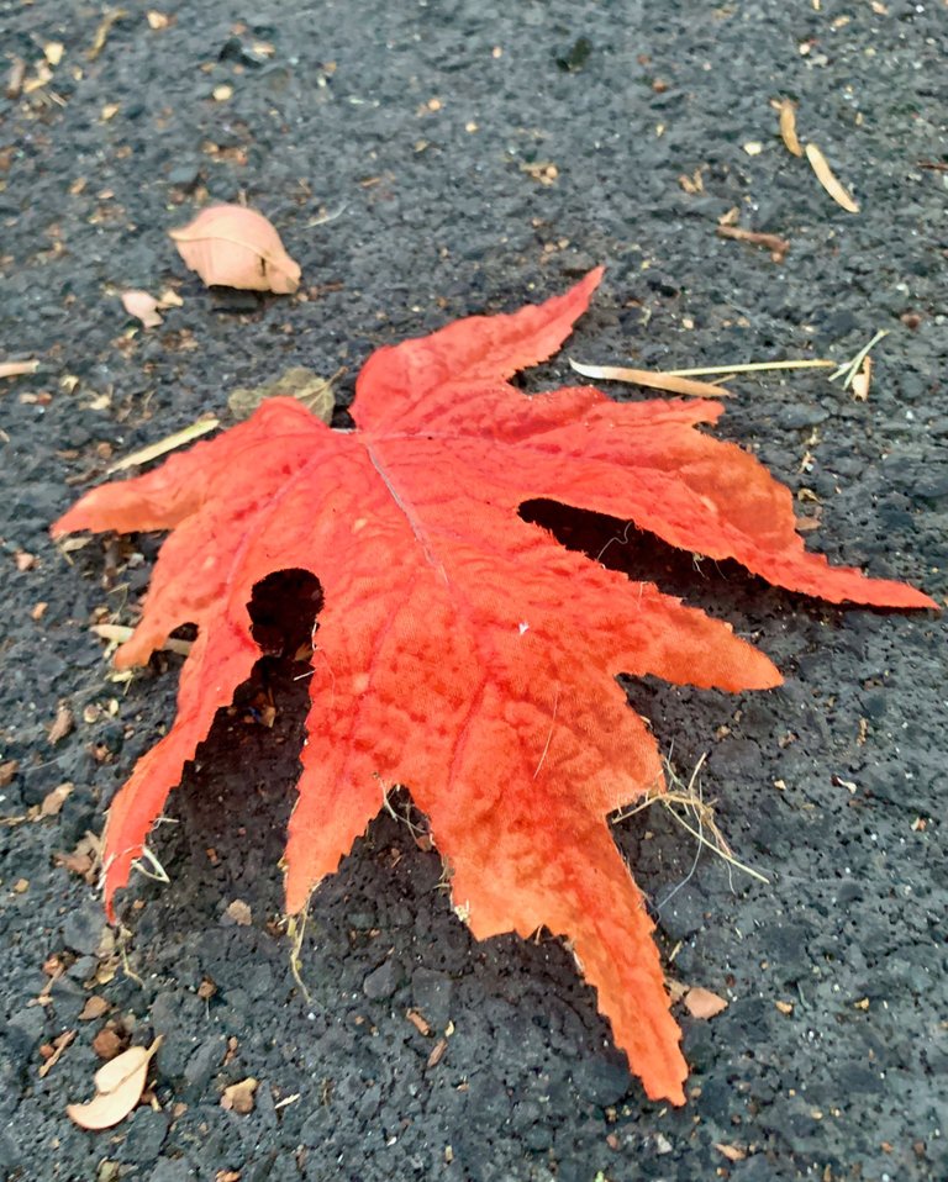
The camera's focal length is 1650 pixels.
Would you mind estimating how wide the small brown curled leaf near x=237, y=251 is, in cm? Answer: About 1.2 centimeters
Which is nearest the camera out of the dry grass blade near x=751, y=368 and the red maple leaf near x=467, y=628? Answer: The red maple leaf
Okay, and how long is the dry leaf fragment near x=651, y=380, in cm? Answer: About 2.2 centimeters
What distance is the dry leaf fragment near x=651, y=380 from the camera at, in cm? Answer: About 22.7 centimeters
